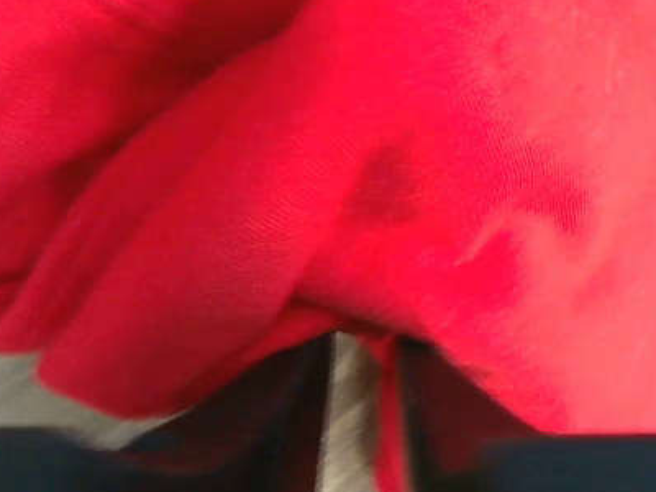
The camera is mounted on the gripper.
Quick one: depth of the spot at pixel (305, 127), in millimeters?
Approximately 98 mm.
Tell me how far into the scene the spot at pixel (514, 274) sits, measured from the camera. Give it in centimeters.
Approximately 13.9 cm.
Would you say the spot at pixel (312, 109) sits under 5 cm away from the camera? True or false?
False.
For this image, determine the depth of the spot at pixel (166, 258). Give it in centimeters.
Approximately 10.0 cm.
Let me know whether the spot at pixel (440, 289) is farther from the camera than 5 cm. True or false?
True.
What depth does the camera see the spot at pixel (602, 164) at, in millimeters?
Approximately 143 mm.
